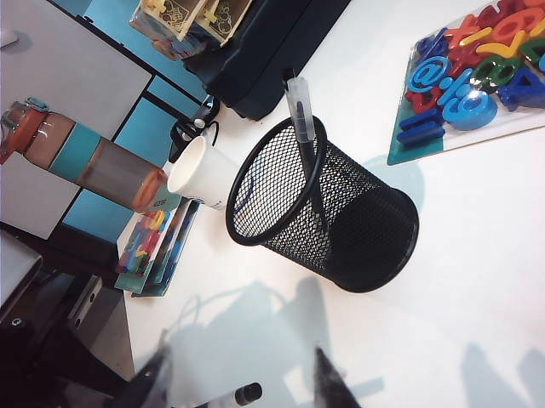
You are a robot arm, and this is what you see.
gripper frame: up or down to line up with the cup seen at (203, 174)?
down

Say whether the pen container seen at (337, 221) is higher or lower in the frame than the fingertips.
higher

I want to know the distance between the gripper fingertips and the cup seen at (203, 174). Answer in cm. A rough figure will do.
32

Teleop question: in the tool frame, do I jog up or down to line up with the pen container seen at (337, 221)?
down

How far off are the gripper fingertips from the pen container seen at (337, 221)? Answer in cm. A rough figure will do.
14

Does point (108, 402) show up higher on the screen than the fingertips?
no

